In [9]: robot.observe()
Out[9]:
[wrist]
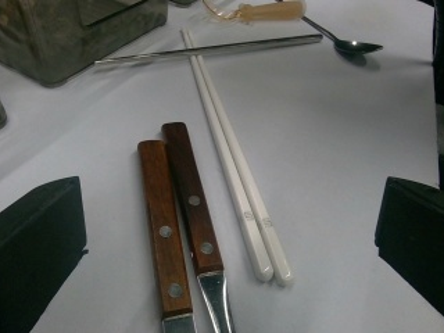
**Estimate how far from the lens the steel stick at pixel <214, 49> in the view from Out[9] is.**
10.6 in

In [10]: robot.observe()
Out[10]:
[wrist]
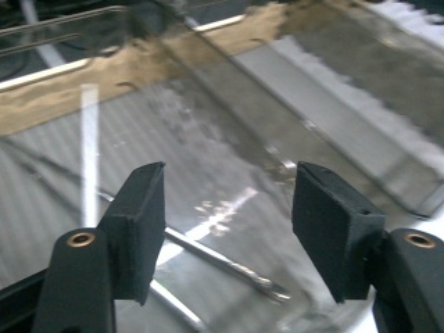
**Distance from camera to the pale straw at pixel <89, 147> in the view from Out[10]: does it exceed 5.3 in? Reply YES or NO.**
YES

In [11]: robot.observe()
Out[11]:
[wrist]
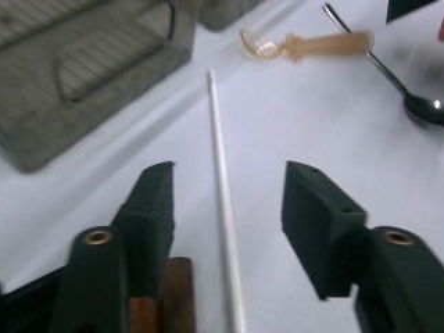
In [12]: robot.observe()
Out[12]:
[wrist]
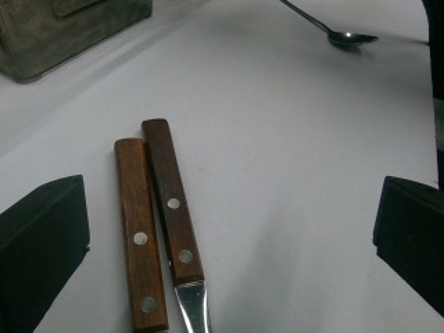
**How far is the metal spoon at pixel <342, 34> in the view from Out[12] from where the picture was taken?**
12.2 in

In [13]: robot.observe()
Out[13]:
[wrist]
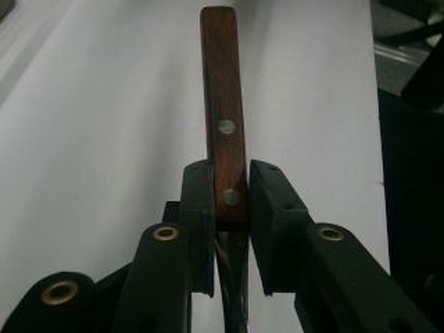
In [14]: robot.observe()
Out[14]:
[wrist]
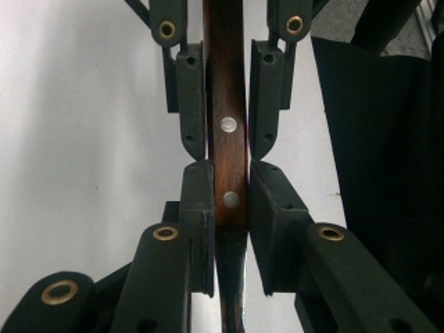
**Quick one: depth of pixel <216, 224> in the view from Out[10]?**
8.6 in

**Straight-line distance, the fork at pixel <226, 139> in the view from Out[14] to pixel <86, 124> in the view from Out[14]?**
4.0 in

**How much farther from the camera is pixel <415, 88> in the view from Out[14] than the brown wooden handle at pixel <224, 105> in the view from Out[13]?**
7.1 in

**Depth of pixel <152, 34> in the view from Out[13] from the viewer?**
8.1 in

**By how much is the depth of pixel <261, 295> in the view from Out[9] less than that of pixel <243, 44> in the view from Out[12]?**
5.3 in

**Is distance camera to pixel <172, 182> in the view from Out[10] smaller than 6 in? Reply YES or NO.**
NO

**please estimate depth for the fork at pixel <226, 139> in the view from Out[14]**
3.6 in

